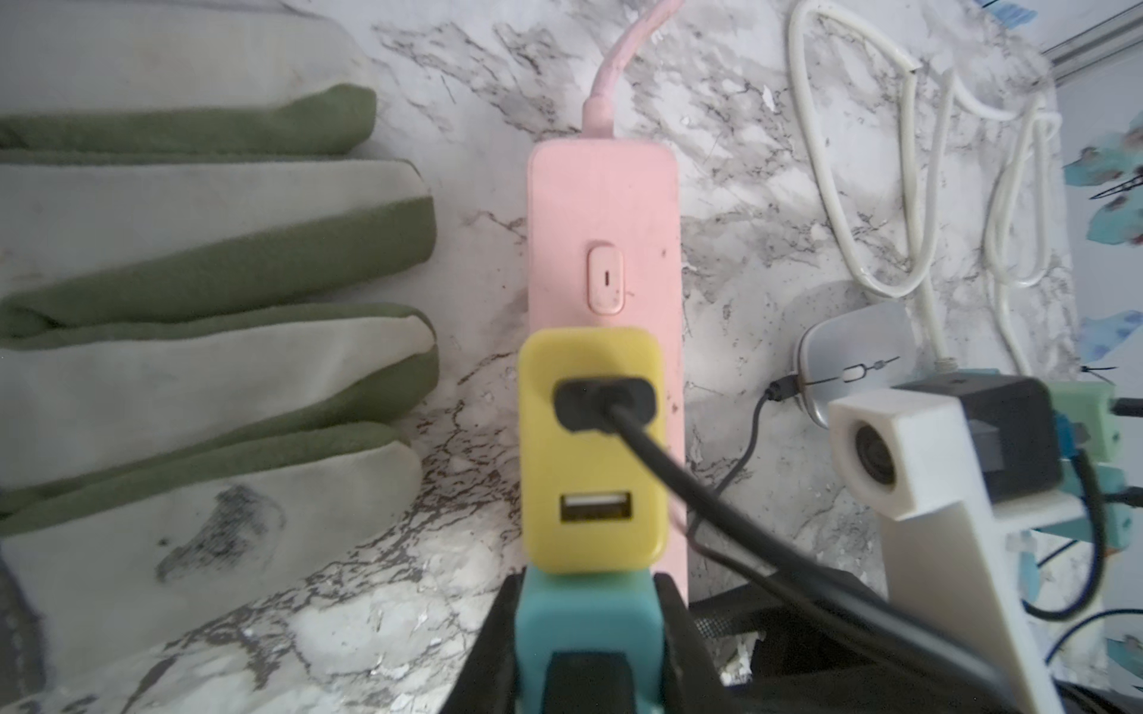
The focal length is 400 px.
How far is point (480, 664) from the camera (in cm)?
6.6
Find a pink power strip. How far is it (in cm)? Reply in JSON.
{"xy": [605, 246], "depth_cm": 10.7}
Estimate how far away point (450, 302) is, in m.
0.133
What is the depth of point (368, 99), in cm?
11.5
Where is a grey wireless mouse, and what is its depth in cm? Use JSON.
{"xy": [855, 355], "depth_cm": 21.1}
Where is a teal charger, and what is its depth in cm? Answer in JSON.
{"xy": [577, 613], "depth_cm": 6.6}
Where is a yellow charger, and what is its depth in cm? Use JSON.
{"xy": [593, 499], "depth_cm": 6.8}
